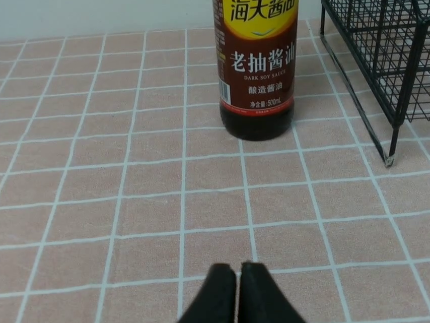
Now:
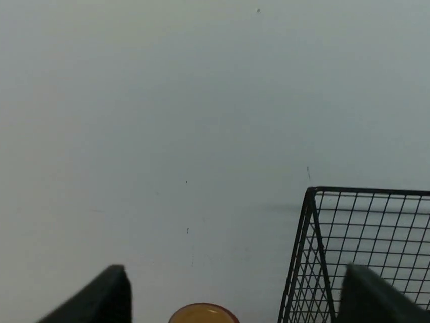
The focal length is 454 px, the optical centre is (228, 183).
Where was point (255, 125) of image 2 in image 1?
out of view
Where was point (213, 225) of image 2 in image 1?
out of view
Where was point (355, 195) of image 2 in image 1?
out of view
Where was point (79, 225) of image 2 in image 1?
out of view
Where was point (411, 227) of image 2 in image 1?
out of view
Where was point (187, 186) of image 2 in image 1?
out of view
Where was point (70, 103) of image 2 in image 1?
out of view
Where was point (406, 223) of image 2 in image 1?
out of view
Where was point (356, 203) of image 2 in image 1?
out of view
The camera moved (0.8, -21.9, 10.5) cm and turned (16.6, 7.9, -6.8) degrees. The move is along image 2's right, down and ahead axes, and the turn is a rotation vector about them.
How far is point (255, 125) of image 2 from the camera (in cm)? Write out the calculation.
In image 1: out of view, so can't triangulate
Depth by eye ~ 35.2 cm
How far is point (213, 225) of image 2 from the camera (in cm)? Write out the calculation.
In image 1: out of view, so can't triangulate
Depth by eye ~ 39.7 cm
